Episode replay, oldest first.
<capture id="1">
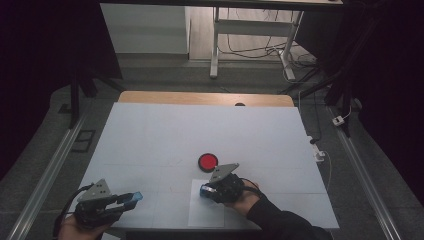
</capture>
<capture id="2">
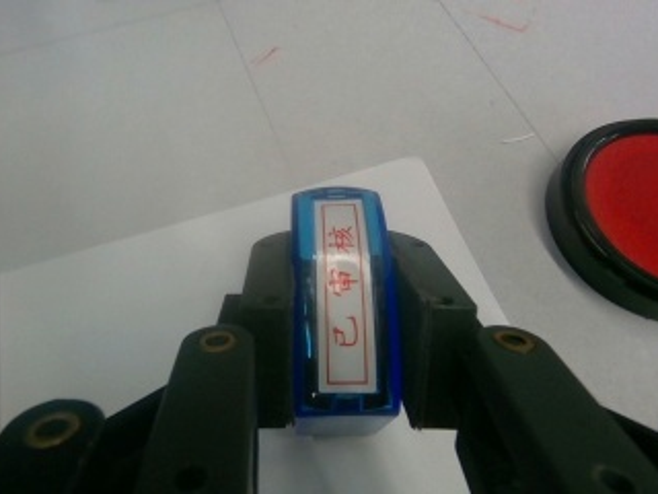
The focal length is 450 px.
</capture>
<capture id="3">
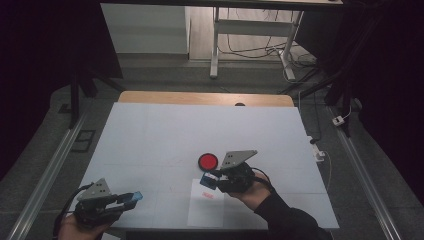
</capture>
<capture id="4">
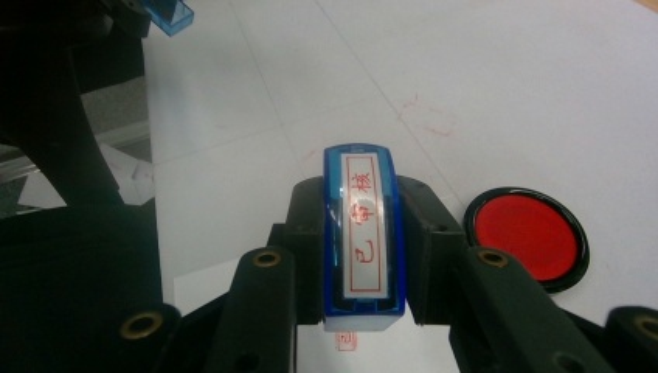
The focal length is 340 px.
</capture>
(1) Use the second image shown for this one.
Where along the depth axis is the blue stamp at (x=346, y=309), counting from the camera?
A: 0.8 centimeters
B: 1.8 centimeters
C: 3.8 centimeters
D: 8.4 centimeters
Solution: D
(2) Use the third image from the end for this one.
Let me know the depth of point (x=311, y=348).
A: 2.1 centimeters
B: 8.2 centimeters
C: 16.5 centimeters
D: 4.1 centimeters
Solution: B
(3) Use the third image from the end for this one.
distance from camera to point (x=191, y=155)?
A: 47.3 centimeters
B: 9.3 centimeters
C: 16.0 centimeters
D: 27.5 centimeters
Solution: C
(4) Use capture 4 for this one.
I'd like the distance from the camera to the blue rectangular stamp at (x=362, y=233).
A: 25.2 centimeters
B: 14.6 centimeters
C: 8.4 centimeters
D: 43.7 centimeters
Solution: C
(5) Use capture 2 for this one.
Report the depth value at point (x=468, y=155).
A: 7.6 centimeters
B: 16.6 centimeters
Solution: B
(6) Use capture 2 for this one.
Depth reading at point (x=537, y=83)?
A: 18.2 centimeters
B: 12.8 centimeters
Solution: A
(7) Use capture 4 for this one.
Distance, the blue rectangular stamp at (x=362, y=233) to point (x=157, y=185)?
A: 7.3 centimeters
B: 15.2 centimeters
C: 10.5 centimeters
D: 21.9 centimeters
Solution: D
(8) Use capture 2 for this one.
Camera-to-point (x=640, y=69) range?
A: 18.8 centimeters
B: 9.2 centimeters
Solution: A
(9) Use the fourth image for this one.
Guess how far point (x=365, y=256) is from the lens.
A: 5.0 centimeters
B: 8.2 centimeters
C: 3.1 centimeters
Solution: B
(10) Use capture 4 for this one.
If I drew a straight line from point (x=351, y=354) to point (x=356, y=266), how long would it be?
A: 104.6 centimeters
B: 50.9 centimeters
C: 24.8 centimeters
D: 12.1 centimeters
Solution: D
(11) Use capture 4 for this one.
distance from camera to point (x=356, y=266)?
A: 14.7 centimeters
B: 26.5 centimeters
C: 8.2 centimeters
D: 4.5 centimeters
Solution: C
